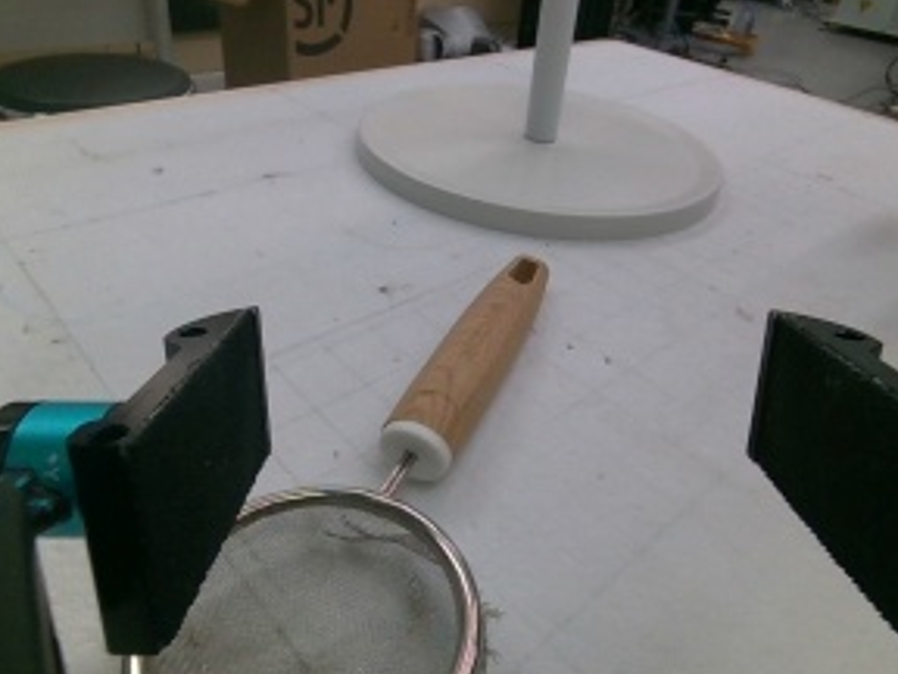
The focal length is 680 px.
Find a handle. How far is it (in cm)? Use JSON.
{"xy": [438, 410], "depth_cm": 18.7}
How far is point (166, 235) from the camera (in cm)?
29.0
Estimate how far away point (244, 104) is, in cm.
43.6
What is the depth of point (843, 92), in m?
3.033
